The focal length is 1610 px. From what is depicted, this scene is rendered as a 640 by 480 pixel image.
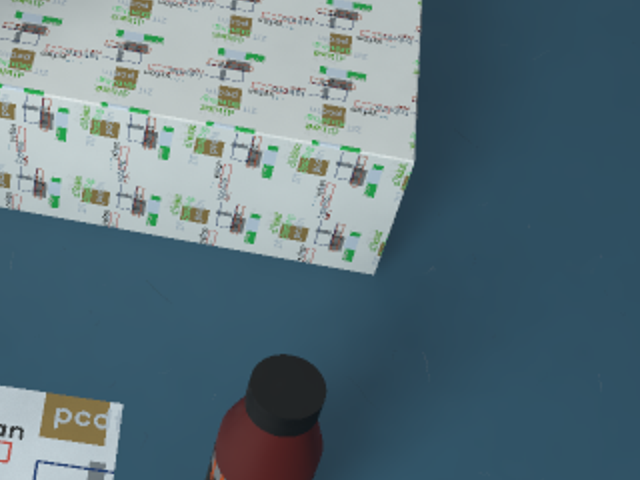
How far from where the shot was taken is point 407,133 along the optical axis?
0.777 metres

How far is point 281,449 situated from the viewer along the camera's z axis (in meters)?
0.630

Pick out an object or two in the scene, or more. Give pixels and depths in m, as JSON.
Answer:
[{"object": "box", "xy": [177, 51], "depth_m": 0.783}, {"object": "bottle", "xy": [261, 473], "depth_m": 0.637}]

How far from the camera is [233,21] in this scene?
0.804m

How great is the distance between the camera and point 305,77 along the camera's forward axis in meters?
0.788

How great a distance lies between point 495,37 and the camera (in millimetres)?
966

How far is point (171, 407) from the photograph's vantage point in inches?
29.82

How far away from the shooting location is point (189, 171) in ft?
2.564
